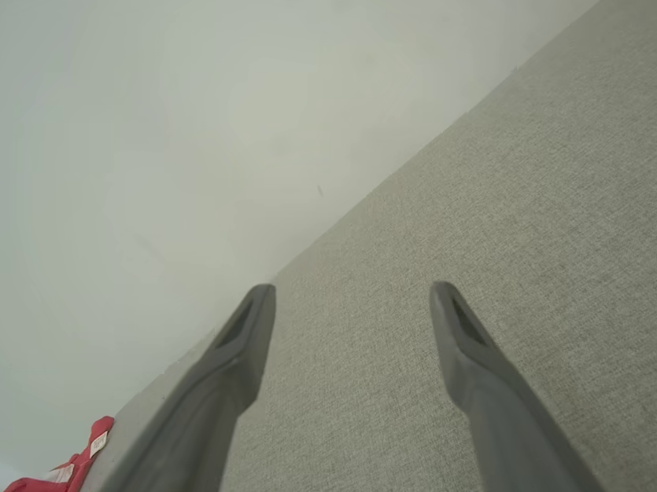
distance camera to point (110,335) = 790 mm.
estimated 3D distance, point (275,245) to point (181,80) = 272 mm.
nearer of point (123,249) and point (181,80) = Point (181,80).
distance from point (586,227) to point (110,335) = 845 mm.
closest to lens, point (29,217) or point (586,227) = Point (586,227).
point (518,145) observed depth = 282 mm.
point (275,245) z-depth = 677 mm.
